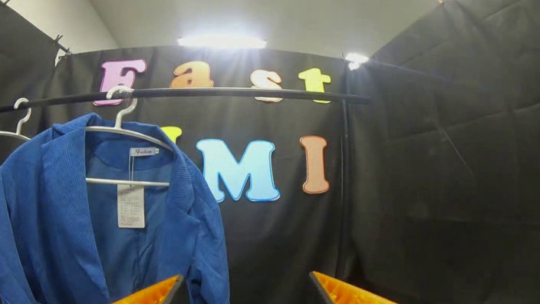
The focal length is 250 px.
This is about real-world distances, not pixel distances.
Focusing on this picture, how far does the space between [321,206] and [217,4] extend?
2.431 meters

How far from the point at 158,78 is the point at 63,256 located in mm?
1139

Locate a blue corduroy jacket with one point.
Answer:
[91,245]

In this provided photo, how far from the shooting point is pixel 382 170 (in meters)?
1.058

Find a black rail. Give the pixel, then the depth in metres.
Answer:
[183, 93], 0.399 metres

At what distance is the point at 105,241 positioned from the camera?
0.329 meters

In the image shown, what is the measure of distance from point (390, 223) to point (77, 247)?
3.493 ft

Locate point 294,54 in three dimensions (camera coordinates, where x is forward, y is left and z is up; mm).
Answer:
(1453, -166, 709)

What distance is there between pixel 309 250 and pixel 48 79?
5.790 feet

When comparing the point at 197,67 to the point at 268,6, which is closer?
the point at 197,67

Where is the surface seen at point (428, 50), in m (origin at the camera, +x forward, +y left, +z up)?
(0.841, -0.721, 0.524)

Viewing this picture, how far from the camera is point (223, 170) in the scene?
999mm

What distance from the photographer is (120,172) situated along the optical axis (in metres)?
0.371

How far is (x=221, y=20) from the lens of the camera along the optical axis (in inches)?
93.81

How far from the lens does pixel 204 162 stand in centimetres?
99.2

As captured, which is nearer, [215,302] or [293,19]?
[215,302]

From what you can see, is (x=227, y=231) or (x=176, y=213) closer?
(x=176, y=213)

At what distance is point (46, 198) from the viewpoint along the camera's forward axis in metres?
0.225

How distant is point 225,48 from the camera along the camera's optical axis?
1.331 meters
